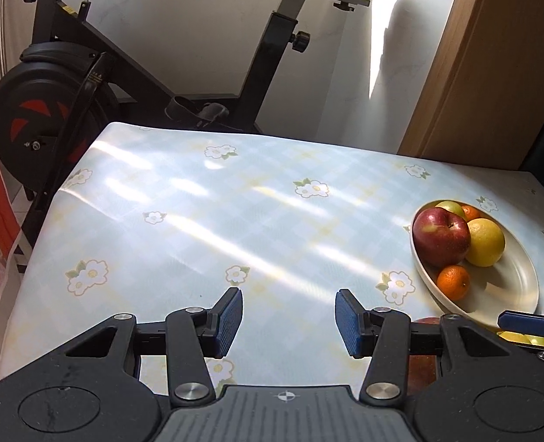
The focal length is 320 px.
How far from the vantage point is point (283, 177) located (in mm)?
427

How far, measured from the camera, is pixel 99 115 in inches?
28.49

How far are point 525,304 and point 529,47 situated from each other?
0.463m

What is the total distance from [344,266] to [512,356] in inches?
10.70

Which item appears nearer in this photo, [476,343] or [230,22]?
[476,343]

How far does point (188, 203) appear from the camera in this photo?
1.201 ft

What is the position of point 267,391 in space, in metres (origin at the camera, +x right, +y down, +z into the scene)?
(-0.001, 0.036, 0.062)

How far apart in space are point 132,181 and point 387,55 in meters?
0.642

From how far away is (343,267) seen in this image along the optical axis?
0.330 metres

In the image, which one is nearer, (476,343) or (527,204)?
(476,343)

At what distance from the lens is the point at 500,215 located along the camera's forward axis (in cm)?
44.4

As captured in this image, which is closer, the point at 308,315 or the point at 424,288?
the point at 308,315

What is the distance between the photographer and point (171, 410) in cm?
5.8

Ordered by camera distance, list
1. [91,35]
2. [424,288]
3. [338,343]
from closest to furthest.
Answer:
[338,343]
[424,288]
[91,35]

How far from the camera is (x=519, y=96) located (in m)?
0.470

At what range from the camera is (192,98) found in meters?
0.782

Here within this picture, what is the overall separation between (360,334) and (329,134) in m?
1.058

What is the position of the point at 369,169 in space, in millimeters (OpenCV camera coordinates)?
(146, -78, 472)

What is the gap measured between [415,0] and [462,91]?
25.3cm

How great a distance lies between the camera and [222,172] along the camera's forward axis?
0.414 metres

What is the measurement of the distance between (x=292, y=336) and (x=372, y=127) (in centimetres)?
64.7

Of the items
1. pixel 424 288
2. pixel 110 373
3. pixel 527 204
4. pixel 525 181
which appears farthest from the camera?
pixel 525 181

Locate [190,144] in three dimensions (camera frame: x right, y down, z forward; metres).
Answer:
(-0.119, -0.110, 0.454)
